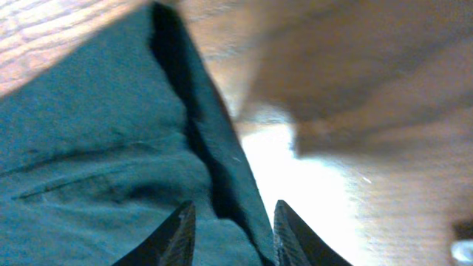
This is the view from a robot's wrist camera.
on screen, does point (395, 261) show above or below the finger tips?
below
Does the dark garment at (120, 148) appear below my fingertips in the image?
no
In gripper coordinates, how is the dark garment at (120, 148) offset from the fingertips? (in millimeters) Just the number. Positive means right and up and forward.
(-66, 5, 50)
